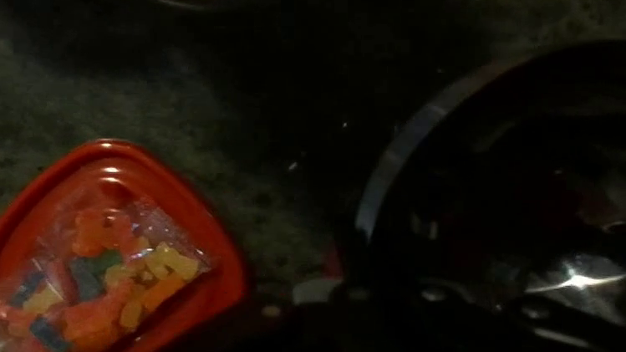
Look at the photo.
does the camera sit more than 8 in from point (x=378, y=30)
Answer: yes
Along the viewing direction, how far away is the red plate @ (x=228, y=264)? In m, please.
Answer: 0.371
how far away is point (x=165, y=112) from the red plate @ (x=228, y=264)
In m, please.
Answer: 0.104
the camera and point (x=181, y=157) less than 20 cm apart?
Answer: no
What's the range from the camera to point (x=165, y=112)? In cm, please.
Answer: 38.1
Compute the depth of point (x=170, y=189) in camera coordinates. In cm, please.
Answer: 37.2
